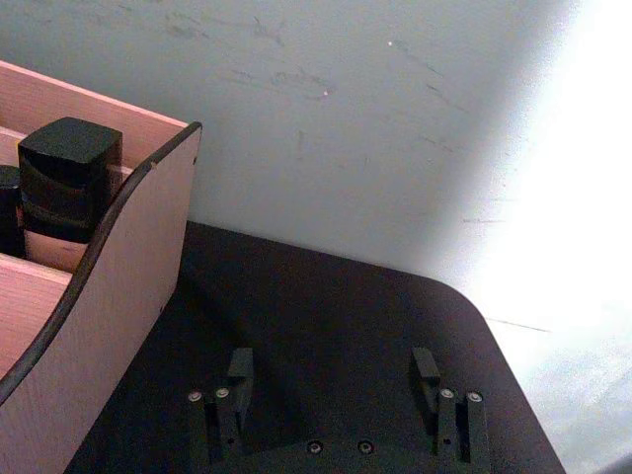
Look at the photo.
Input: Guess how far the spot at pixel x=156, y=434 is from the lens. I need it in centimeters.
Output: 21.3
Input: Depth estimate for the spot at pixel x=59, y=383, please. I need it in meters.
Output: 0.151
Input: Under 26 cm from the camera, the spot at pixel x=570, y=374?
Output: No.
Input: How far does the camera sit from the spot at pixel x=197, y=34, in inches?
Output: 11.7
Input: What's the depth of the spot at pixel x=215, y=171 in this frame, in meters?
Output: 0.363
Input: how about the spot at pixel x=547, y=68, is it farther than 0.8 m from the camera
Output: No.
